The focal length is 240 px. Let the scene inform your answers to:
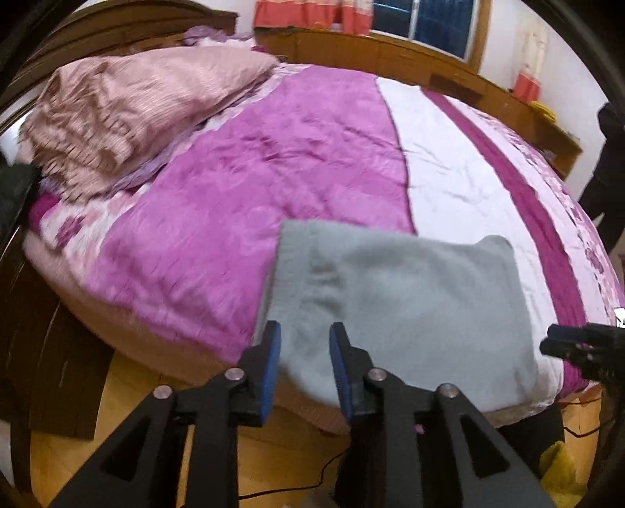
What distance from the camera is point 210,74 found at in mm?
412

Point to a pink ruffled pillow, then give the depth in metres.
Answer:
(129,113), 0.267 metres

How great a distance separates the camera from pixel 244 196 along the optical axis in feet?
0.963

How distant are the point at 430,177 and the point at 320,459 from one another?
2.242 feet

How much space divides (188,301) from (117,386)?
0.659 metres

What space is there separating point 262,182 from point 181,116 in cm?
25.1

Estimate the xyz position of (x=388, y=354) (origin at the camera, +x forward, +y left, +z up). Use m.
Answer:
(0.174, -0.068, -0.069)

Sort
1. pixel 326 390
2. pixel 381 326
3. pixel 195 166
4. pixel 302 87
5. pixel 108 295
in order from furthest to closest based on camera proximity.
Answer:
pixel 302 87, pixel 195 166, pixel 108 295, pixel 381 326, pixel 326 390

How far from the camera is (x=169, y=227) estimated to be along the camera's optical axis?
0.237m

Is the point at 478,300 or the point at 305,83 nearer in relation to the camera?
the point at 478,300

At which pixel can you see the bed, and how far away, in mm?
(242, 164), 341 mm

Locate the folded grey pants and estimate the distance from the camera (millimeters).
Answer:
(410, 305), 192 millimeters

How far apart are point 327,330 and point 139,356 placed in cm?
42.5

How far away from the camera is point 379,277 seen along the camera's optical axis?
0.648ft

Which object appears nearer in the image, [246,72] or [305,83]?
[246,72]

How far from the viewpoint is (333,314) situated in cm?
18.3

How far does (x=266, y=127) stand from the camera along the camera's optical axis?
42.0 centimetres

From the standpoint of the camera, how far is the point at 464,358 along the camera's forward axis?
0.567 ft

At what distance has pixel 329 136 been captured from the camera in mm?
430

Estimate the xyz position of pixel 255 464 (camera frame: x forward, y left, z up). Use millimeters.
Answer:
(445, 119, -498)
